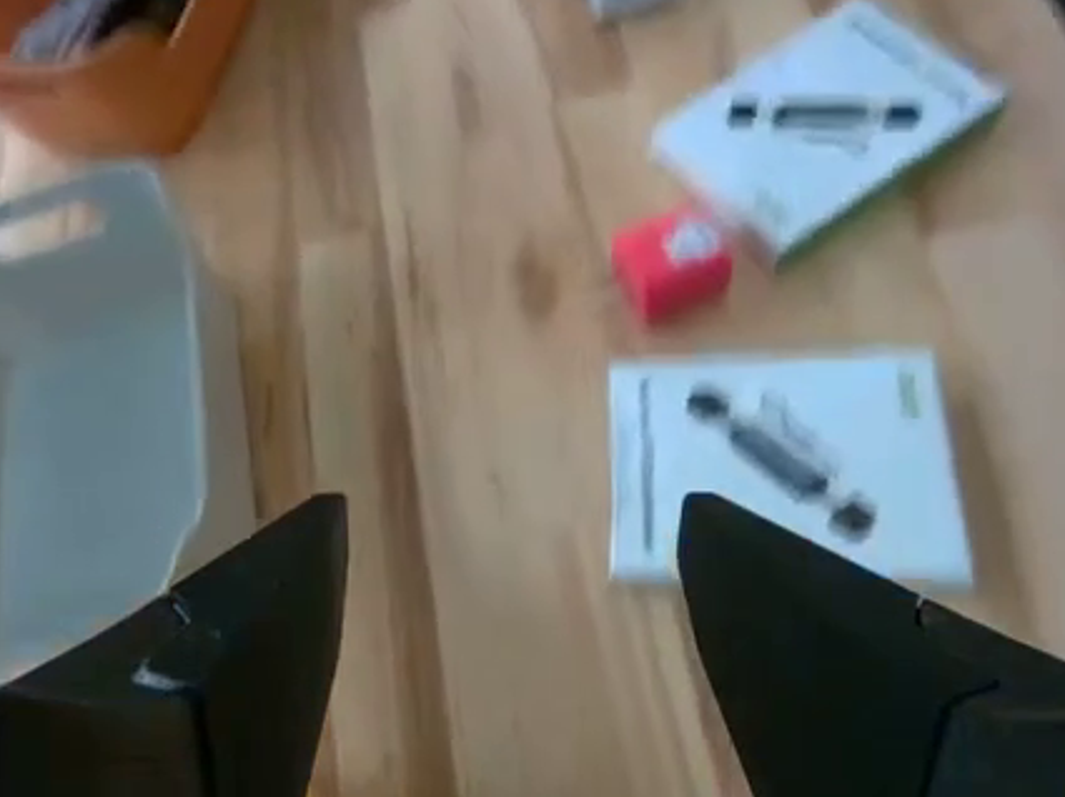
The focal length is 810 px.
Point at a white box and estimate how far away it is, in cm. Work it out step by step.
Pixel: (848, 412)
Edge pixels: (616, 473), (954, 468)
Size in the image = sqrt((954 - 616)^2 + (473 - 468)^2) = 338 px
True size ≈ 11.7 cm
Distance from the camera = focal length * true size / size in the image = 810 * 11.7 / 338 = 28.0 cm
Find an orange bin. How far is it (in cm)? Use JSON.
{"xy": [109, 104], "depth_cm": 40.9}
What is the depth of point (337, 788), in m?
0.30
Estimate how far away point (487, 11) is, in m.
0.45
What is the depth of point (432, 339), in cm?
36.7
